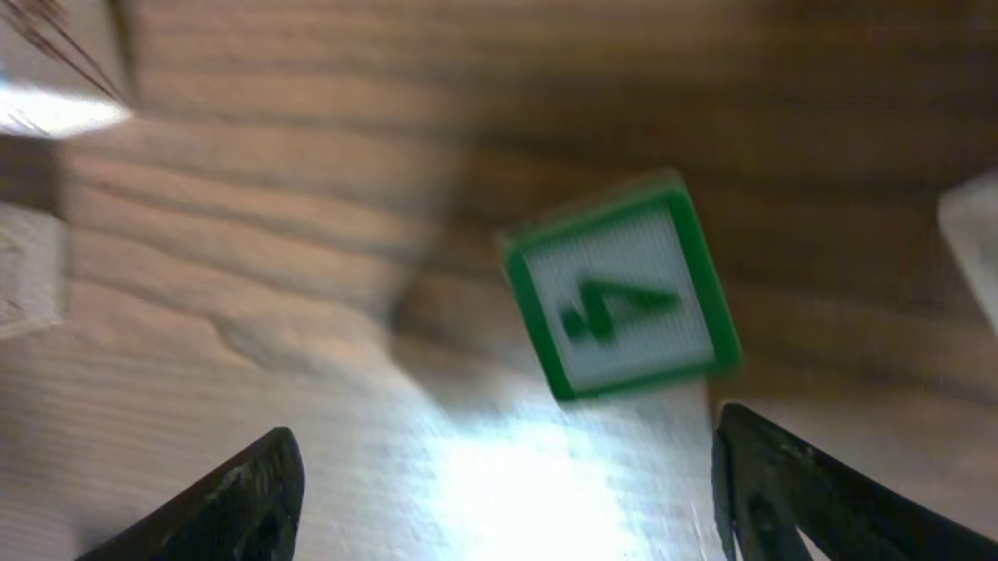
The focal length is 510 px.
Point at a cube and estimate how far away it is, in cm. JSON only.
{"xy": [618, 293], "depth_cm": 7.8}
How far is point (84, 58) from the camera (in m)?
0.117
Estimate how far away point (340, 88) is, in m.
0.115
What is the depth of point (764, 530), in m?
0.082
